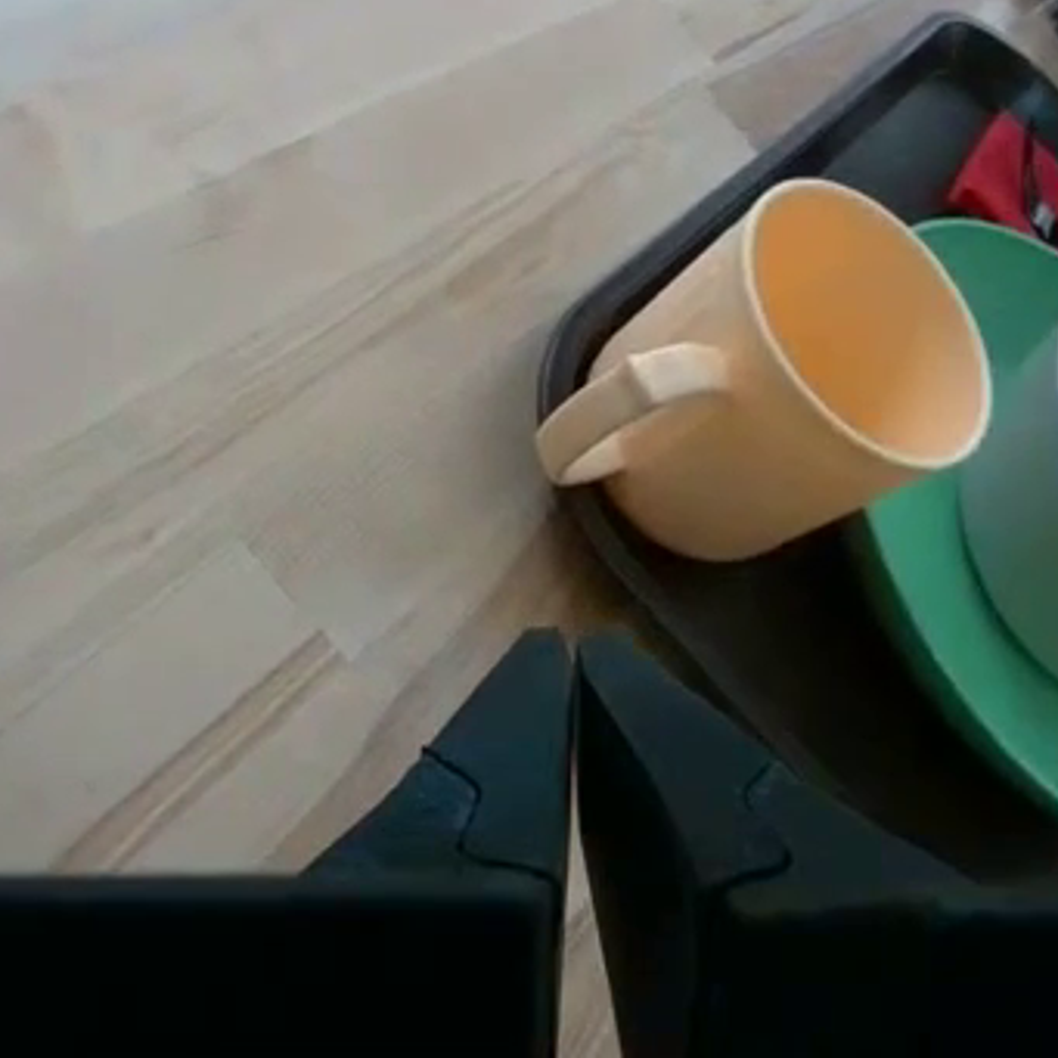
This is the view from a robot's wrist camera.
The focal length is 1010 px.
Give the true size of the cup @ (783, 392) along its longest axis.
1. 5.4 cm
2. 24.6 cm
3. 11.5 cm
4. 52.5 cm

3

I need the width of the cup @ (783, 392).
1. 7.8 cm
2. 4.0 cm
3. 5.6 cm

1

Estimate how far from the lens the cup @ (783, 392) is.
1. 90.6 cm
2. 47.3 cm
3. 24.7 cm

3

